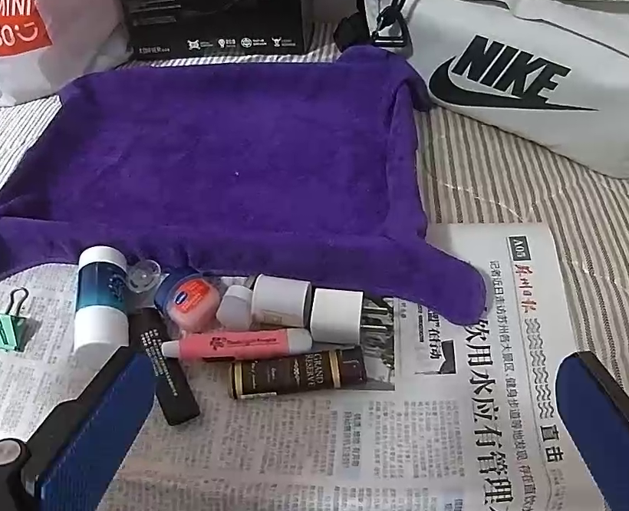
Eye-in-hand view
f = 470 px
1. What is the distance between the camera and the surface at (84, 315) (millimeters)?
Maybe 264 mm.
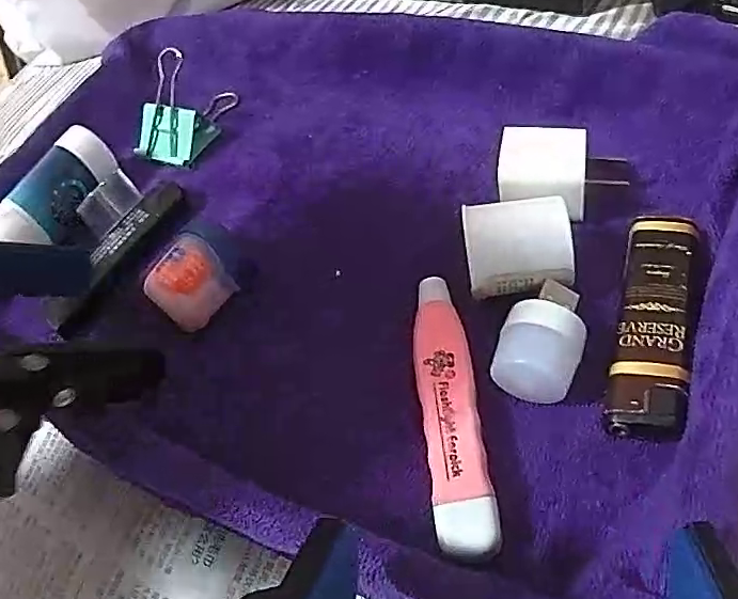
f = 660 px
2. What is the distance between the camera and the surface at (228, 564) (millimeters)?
Maybe 180 mm.
